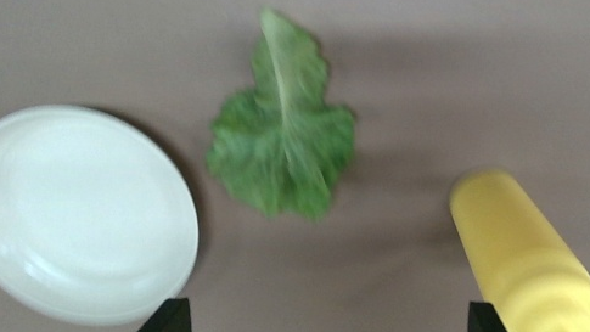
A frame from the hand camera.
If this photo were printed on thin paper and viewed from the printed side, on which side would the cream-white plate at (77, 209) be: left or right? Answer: left
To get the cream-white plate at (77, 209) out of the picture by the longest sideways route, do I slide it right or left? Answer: right
